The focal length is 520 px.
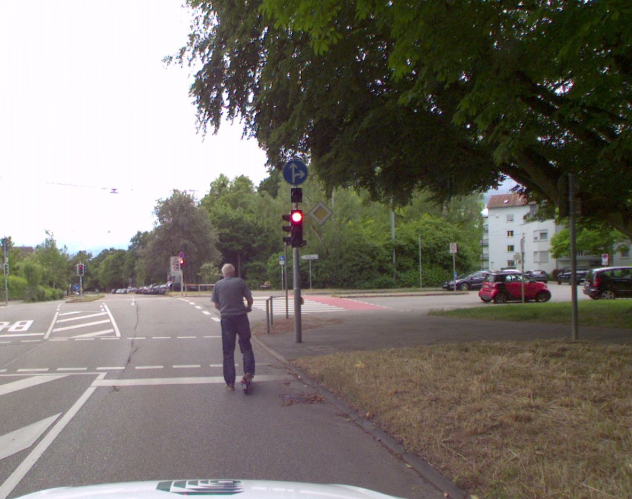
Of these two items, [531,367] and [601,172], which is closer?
[531,367]

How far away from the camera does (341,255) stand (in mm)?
45783

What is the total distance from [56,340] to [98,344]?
1.55m

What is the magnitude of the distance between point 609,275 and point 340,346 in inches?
801

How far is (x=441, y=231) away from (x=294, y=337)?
35.7 m

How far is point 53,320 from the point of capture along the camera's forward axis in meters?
18.6

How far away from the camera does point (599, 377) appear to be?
6295 mm

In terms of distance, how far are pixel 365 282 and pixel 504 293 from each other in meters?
17.5

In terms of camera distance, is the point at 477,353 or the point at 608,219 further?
the point at 608,219

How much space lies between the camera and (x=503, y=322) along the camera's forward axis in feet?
49.7

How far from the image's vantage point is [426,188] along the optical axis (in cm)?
2318

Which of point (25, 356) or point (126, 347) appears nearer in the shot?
point (25, 356)

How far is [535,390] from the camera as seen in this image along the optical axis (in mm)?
5603

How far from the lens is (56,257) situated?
57.2 meters

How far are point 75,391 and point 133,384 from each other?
94 cm

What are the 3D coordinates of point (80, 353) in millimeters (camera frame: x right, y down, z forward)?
(-5147, 2233, 10388)

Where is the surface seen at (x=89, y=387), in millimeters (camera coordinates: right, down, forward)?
(-3315, 1991, 6956)

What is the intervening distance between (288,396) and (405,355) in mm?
2355

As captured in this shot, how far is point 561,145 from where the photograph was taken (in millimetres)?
16525

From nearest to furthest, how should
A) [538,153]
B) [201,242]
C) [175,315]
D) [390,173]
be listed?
[538,153] < [390,173] < [175,315] < [201,242]

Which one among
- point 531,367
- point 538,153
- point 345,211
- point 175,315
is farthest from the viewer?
point 345,211

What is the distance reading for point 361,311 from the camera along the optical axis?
23.0 meters

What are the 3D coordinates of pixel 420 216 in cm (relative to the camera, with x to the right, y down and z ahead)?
(944, -309, 5540)
